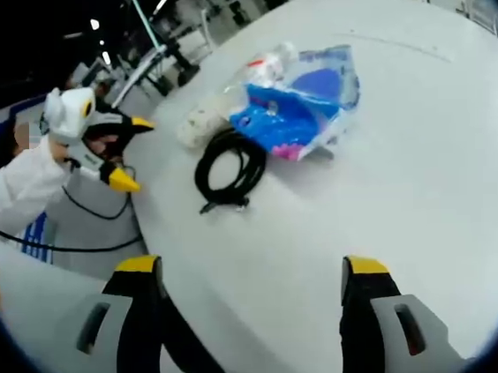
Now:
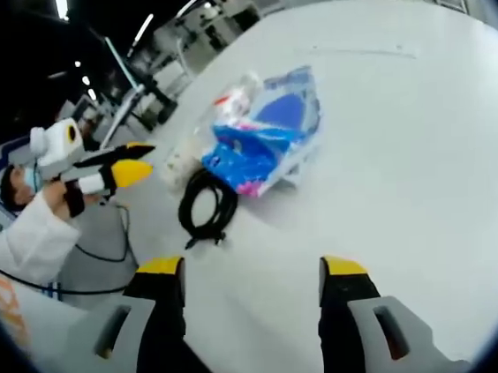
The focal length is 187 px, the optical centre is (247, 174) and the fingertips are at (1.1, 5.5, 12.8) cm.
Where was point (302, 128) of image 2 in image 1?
[341, 101]
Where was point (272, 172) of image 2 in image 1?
[315, 136]
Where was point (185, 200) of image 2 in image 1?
[203, 162]
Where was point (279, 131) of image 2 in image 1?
[319, 99]
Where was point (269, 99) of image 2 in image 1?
[305, 70]
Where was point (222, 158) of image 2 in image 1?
[253, 119]
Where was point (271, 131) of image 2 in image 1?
[311, 97]
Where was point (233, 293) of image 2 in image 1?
[253, 263]
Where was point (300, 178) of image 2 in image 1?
[337, 150]
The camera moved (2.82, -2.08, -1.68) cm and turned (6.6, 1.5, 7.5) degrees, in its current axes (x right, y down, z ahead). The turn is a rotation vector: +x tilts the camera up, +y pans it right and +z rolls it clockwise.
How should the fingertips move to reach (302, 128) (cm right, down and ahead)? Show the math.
Same point in image 1: (341, 101)
Lens distortion: too large to triangulate
Estimated depth ≈ 23.5 cm
Right of the camera ≈ 7.2 cm
Down from the camera ≈ -6.1 cm
Offset = (right, down, depth) − fingertips = (7.2, -6.1, 23.5) − (1.1, 5.5, 12.8) = (6.1, -11.6, 10.7) cm
Between the fingers? no
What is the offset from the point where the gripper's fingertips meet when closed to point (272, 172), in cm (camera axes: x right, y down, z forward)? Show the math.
Same point in image 1: (315, 136)
Lens distortion: too large to triangulate
Estimated depth ≈ 17.5 cm
Right of the camera = (x − centre x) × depth / focal length = (272 − 247) × 17.5 / 187 = 2.3 cm
Down from the camera = (y − centre y) × depth / focal length = (172 − 174) × 17.5 / 187 = -0.2 cm
Offset = (right, down, depth) − fingertips = (2.3, -0.2, 17.5) − (1.1, 5.5, 12.8) = (1.2, -5.7, 4.7) cm
Between the fingers? no
